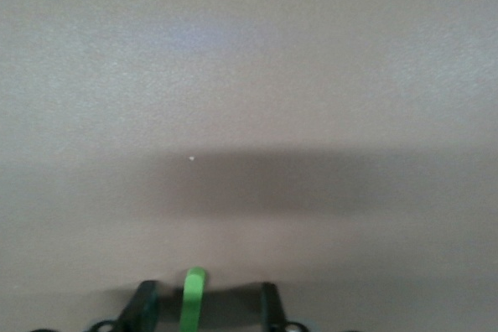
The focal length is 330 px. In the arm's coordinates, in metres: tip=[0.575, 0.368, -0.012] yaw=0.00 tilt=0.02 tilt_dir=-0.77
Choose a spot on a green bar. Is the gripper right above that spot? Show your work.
Green bar: at (194, 282)
Spot straight below the gripper: (211, 301)
Offset right in the picture ≈ -0.007 m
Offset up in the picture ≈ 0.016 m
Picture right, in the arm's axes = (cos(yaw), sin(yaw)) = (cos(0.00), sin(0.00)) = (1.000, 0.000)
Picture up, in the arm's axes = (-sin(yaw), cos(yaw)) = (0.000, 1.000)
Move = offset right · picture right + offset up · picture up = -0.007 · (1.000, 0.000) + 0.016 · (0.000, 1.000) = (-0.007, 0.016) m
New position = tip + move = (0.575, 0.368) + (-0.007, 0.016) = (0.568, 0.384) m
Length of the move = √((-0.007)² + 0.016²) = 0.017 m
Lined up (within 0.02 m)? 0.017 < 0.02, so yes
